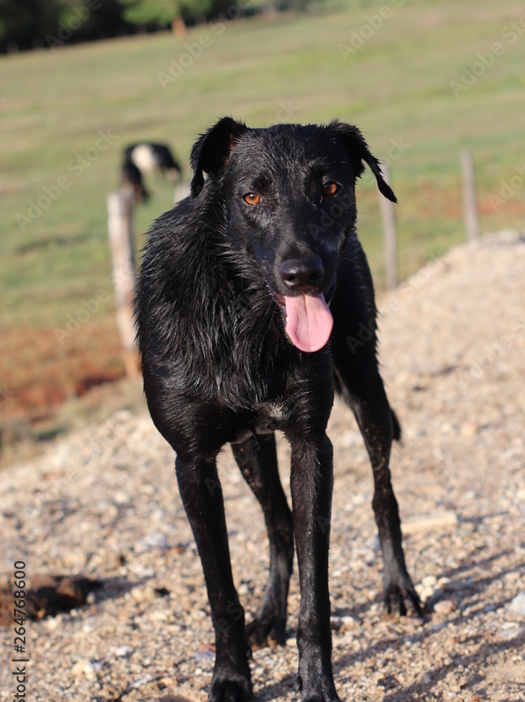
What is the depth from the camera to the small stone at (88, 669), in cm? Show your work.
Opposite edges: (71, 668), (101, 668)
Actual span across the line of sight ≈ 11.7 cm
Span in pixels = 101 − 71 = 30 px
Focal length ≈ 990 px
Distance from the camera = focal length × actual span / span in pixels = 990 × 11.7 / 30 = 386.1 cm
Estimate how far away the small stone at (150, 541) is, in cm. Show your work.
Opposite edges: (133, 547), (168, 543)
Actual span across the line of sight ≈ 18.4 cm
Span in pixels = √((168 − 133)² + (547 − 543)²) = 35 px
Distance from the camera = focal length × actual span / span in pixels = 990 × 18.4 / 35 = 520.5 cm
